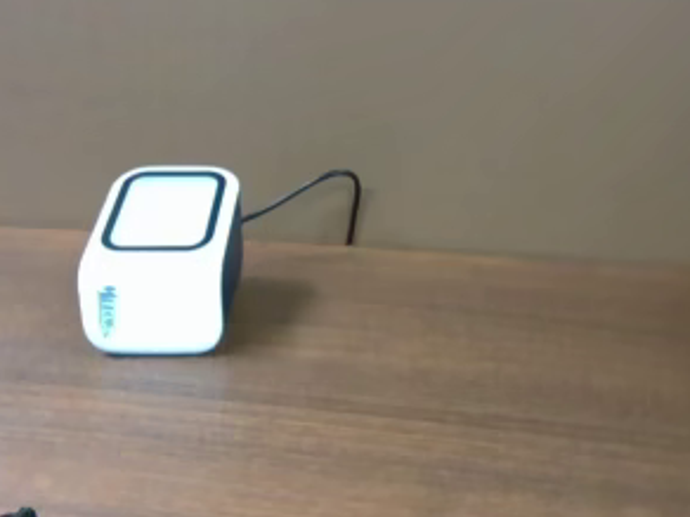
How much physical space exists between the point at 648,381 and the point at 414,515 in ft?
0.601

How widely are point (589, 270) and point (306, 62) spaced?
0.898 feet

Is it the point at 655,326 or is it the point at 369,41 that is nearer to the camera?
the point at 655,326

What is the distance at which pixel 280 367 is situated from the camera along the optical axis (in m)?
0.480

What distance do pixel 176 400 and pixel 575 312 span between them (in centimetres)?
27.4

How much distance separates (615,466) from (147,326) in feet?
0.950

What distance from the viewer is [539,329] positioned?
0.510 m

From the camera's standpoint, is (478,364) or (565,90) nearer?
(478,364)

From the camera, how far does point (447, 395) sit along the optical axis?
1.459ft

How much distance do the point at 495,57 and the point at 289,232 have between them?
0.740 ft

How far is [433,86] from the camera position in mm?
581

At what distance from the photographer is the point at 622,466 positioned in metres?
0.380

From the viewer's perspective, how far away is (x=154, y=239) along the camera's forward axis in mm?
501

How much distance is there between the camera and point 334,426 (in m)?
0.424

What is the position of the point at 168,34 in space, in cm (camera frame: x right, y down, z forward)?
(-13.5, -17.4, 61.2)

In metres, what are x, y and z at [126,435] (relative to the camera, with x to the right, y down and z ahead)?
(-0.117, 0.096, 0.424)

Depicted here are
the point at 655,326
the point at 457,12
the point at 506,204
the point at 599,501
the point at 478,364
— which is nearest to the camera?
the point at 599,501

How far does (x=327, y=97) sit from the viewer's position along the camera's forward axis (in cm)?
60.4

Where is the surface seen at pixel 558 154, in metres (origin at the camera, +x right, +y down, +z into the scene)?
(0.166, -0.080, 0.581)

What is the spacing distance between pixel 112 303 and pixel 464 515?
0.836ft

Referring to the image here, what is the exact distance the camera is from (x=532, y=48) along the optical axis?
0.553 m

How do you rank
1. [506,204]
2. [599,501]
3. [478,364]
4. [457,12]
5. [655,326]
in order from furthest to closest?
[506,204] → [457,12] → [655,326] → [478,364] → [599,501]

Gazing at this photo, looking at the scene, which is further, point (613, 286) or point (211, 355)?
point (613, 286)
